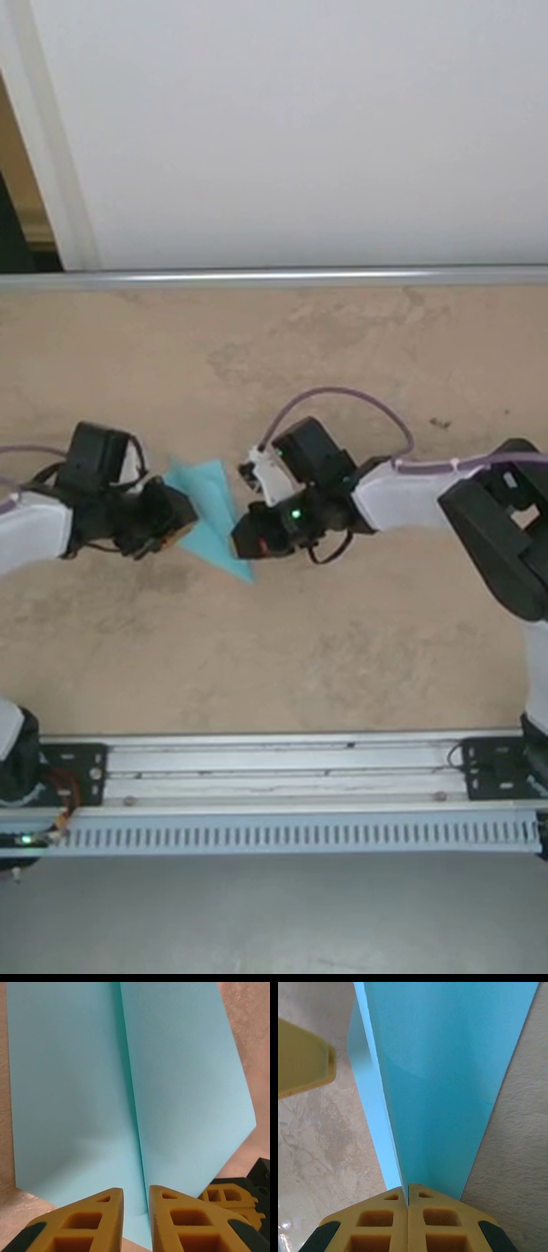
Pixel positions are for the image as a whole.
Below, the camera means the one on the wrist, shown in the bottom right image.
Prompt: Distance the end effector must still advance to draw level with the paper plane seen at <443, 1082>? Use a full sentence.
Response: Moving straight along its axis, the tool tip reaches the level of the paper plane seen at <443, 1082> after 1.3 centimeters.

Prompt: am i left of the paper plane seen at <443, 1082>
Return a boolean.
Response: True

